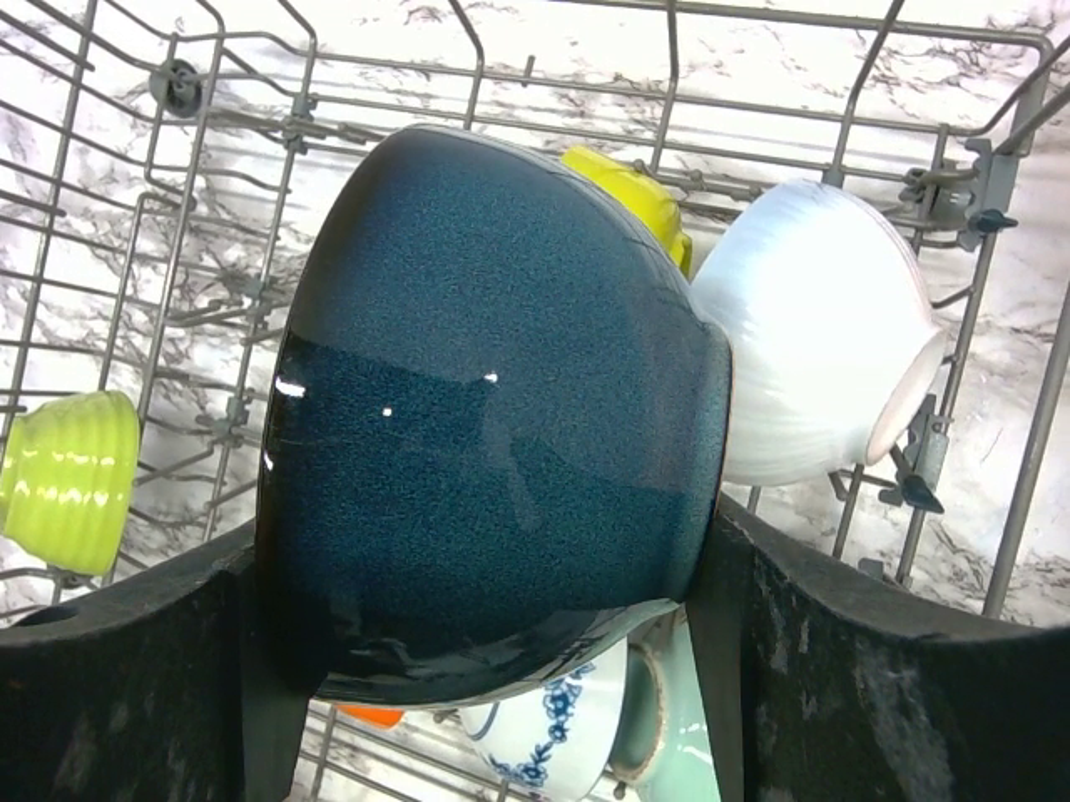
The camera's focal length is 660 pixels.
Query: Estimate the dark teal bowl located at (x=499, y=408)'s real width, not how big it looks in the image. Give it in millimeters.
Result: roughly 71 millimeters
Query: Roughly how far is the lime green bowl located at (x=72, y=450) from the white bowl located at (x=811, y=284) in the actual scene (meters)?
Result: Just about 0.362 meters.
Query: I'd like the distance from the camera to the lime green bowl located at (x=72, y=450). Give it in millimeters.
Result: Close to 340 millimeters.
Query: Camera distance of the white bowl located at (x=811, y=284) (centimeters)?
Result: I'd say 20.7 centimeters.
